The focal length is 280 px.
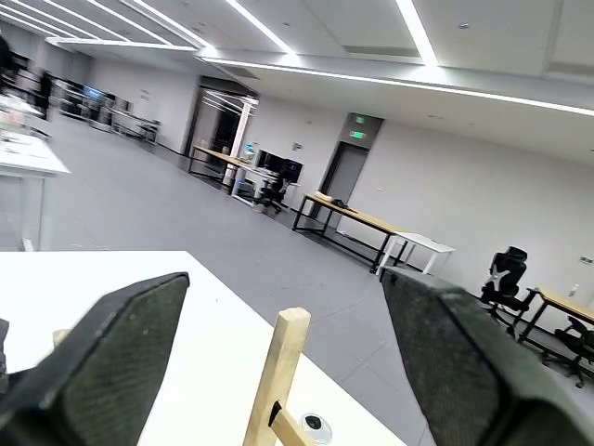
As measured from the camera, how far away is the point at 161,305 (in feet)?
0.265

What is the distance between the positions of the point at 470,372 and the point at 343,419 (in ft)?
1.479

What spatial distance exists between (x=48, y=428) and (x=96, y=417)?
0.034ft

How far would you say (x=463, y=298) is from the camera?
0.067m

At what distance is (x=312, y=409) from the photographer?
436 millimetres

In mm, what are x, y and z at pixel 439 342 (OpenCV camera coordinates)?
(35, 23, 67)

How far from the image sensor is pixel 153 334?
0.077m

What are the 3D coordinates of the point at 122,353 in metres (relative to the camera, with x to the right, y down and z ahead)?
(-0.039, 0.024, 0.064)

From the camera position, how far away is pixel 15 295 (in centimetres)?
45.7

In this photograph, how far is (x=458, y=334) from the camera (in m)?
0.062

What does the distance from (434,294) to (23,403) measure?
3.30 inches

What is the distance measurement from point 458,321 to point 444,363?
0.011m

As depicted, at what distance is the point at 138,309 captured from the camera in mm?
69

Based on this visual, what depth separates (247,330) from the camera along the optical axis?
558mm

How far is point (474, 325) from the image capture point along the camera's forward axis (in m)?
0.061

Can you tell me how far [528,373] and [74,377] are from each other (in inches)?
3.28

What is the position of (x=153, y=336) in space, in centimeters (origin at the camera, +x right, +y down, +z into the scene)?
(-3.8, 2.5, 7.7)
